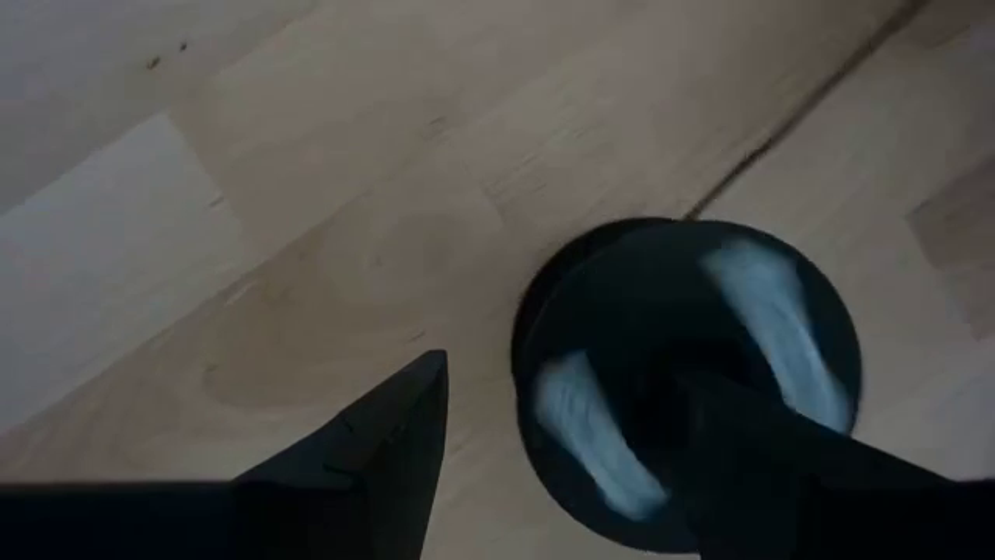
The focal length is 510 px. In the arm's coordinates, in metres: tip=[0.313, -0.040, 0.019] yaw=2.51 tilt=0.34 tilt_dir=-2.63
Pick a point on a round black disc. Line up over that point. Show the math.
Round black disc: pixel (683, 381)
Where the gripper would land: (547, 372)
Offset right in the image ≈ 0.018 m
Offset up in the image ≈ 0.003 m
Image right, in the arm's axes = (cos(yaw), sin(yaw)) = (cos(2.51), sin(2.51)) = (-0.807, 0.590)
Image up, in the arm's axes = (-sin(yaw), cos(yaw)) = (-0.590, -0.807)
Move = offset right × image right + offset up × image up = 0.018 × (-0.807, 0.590) + 0.003 × (-0.590, -0.807) = (-0.016, 0.008) m
Goal = tip + move = (0.313, -0.040) + (-0.016, 0.008) = (0.297, -0.032) m
Distance to move = √((-0.016)² + 0.008²) = 0.018 m
Lined up before the move (within 0.02 m)? 0.018 < 0.02, so yes
